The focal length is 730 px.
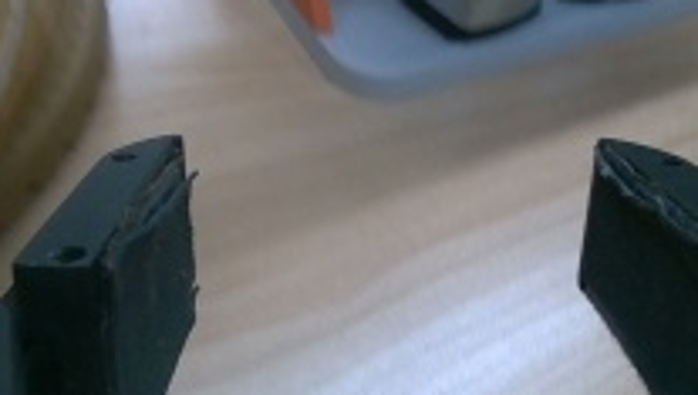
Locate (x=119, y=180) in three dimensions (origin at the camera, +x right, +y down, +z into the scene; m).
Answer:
(-0.029, -0.002, 0.093)

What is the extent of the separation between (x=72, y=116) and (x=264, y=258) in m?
0.076

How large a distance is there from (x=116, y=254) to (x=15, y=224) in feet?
0.526

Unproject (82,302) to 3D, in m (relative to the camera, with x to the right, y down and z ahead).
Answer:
(-0.028, 0.011, 0.075)

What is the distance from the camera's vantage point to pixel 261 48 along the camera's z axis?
0.938ft

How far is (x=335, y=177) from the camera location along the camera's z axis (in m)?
0.250

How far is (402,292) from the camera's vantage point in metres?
0.225

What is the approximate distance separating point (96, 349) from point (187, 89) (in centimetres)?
20.0

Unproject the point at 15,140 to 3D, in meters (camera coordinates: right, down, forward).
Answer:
(-0.093, -0.016, 0.203)

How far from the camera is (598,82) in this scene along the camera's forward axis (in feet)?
0.990

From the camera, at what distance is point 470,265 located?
235mm

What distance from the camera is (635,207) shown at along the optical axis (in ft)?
0.310

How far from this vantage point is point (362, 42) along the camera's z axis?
11.06 inches

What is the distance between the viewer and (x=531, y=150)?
0.892ft

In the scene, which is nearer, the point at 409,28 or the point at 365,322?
the point at 365,322

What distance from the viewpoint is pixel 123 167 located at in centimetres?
9.7

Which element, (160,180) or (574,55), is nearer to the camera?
(160,180)

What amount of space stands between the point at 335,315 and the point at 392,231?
0.037 m

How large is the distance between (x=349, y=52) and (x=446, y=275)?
96 mm

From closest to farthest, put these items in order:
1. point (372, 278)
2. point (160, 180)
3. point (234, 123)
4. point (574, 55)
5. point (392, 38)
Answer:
point (160, 180) → point (372, 278) → point (234, 123) → point (392, 38) → point (574, 55)

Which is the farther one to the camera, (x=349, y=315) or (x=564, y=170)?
(x=564, y=170)

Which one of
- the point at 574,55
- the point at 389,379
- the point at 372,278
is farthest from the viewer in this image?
the point at 574,55

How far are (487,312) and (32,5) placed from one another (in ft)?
0.527
